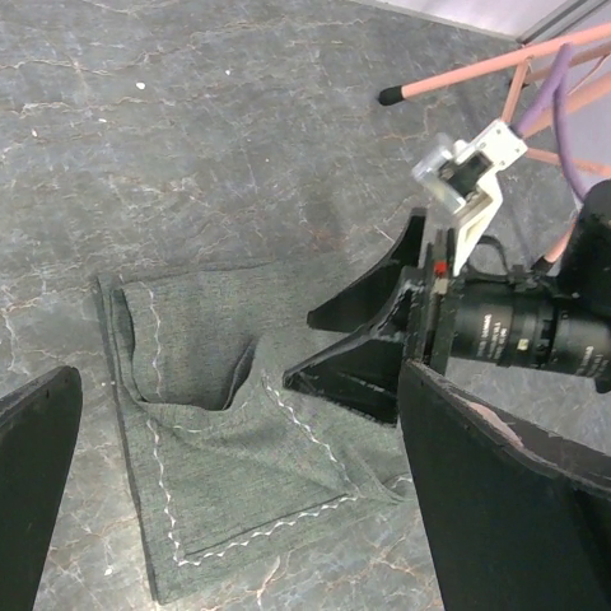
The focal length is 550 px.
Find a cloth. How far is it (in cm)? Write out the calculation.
Position in the image: (260, 467)
Endpoints: (229, 270), (284, 551)
Size in pixels = √((284 - 229)² + (551 - 270)²) = 286 px
Physical size ≈ 23.6 cm
Depth = focal length × physical size / size in pixels = 550 × 23.6 / 286 = 45.4 cm
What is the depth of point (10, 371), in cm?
38.6
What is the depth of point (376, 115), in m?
0.632
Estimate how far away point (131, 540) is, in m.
0.397
